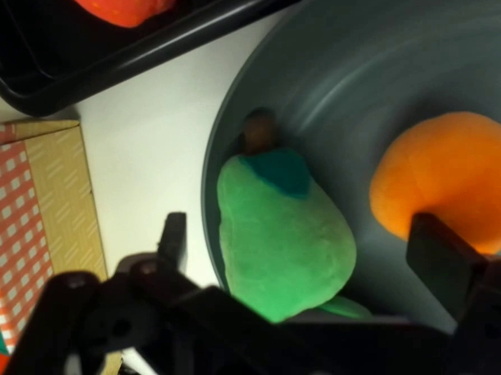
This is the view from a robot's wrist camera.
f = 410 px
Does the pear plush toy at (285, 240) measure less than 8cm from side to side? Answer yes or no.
yes
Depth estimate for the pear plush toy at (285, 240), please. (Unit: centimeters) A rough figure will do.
16cm
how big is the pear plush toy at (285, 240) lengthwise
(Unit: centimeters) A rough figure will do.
7cm
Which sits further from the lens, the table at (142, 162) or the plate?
the table
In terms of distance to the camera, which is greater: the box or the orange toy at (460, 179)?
the box
